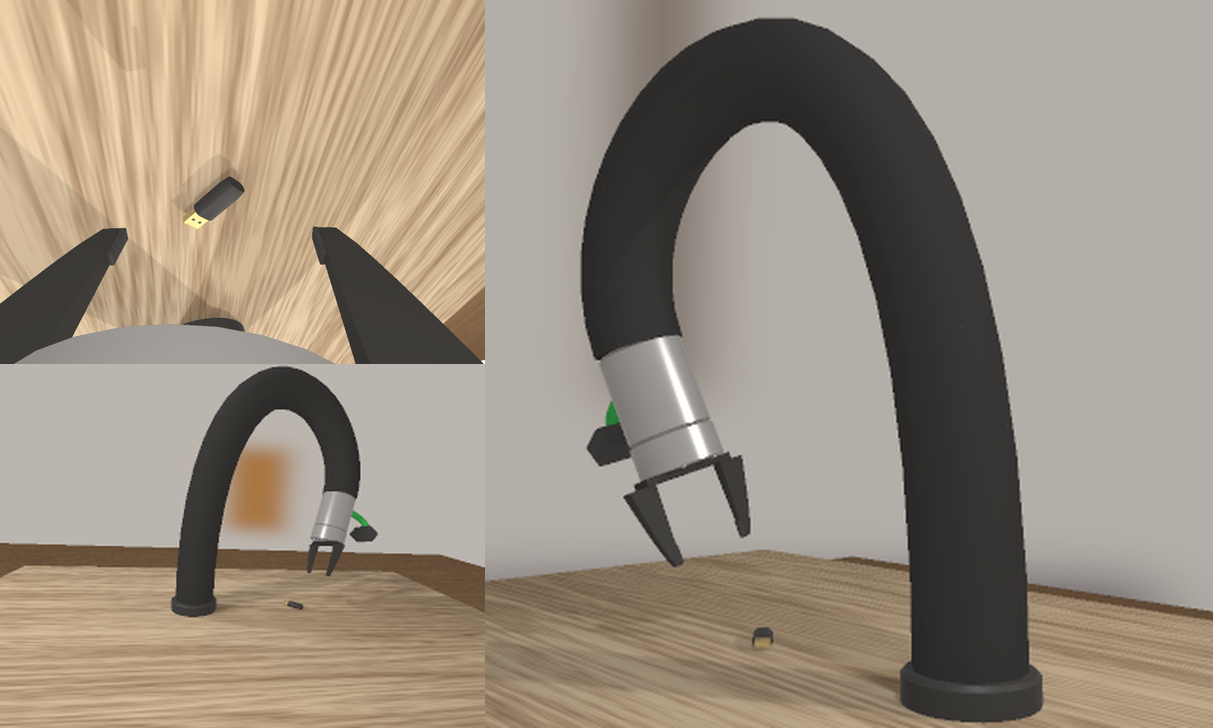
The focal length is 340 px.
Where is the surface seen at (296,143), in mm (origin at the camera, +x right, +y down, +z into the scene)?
(31, -22, 194)

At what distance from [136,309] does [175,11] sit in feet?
0.77

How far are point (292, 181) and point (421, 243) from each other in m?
0.17

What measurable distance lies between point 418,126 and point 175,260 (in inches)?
7.32

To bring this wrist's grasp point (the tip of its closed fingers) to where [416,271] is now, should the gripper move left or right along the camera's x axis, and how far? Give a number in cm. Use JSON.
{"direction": "right", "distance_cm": 18.8}

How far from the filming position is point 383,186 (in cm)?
23.8

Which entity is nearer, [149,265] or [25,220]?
[25,220]

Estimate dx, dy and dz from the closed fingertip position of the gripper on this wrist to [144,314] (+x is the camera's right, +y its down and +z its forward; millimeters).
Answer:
(-76, 95, 165)

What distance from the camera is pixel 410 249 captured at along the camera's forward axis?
311mm

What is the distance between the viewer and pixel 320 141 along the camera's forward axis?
19.7cm

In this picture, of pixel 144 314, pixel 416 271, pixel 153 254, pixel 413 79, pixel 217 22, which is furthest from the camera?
pixel 416 271

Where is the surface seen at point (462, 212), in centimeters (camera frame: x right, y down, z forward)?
(18.8, 2.6, 28.6)

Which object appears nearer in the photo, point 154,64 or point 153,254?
point 154,64

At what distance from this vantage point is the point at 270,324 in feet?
1.18

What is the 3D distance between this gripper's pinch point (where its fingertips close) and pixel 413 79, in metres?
0.14

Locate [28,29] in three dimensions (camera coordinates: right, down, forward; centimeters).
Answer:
(-8.1, -5.8, 12.7)

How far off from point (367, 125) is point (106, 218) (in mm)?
165

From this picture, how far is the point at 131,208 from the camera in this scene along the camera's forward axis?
0.20 m

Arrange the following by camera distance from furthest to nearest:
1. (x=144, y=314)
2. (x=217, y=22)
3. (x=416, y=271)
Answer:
(x=416, y=271) > (x=144, y=314) > (x=217, y=22)

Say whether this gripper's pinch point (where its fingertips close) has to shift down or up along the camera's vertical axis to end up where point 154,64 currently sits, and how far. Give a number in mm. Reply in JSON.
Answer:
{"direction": "up", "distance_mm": 70}

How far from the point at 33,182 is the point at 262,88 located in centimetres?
12.7

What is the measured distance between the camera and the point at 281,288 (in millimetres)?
308

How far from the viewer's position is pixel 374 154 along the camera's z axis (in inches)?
8.43

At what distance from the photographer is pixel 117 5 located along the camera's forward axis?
5.05 inches

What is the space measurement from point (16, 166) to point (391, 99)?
20.0 cm

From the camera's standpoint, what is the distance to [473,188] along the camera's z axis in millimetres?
265

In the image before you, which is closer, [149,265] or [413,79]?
[413,79]
